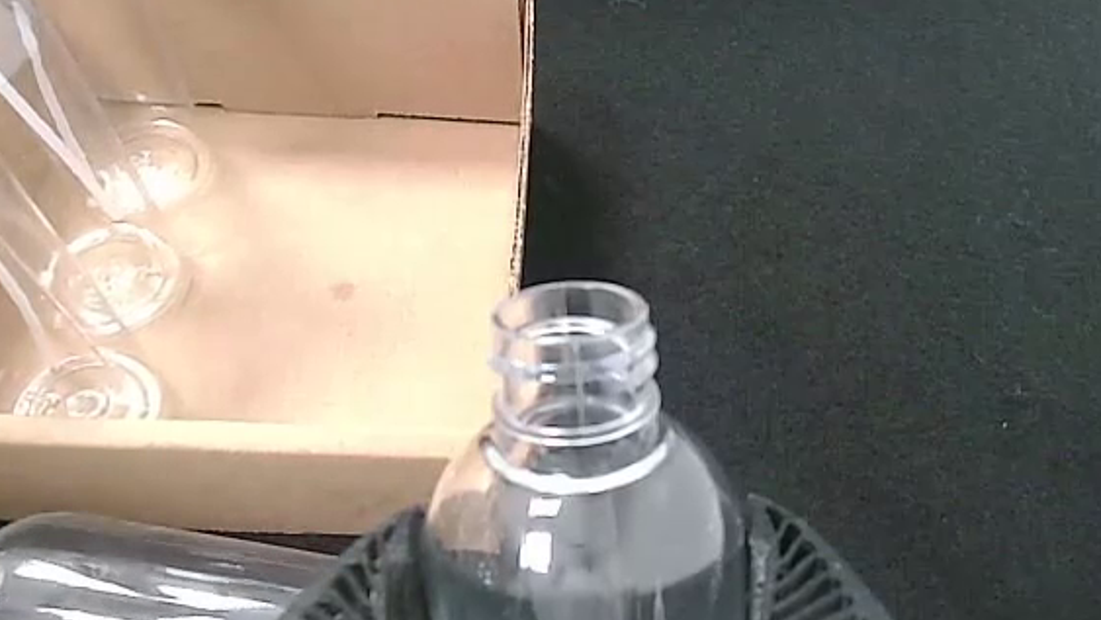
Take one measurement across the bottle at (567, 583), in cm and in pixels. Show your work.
Physical span ≈ 4.1 cm
Edges: (429, 583), (744, 583)
Apparent span = 744 − 429 = 315 px
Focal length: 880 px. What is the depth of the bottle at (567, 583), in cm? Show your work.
Distance = focal length × physical span ÷ apparent span = 880 × 4.1 ÷ 315 = 11.5 cm
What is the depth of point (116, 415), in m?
0.236
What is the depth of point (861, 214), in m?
0.279
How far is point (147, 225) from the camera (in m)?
0.268
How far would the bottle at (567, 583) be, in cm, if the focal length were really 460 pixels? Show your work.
Distance = focal length × physical span ÷ apparent span = 460 × 4.1 ÷ 315 = 6.0 cm
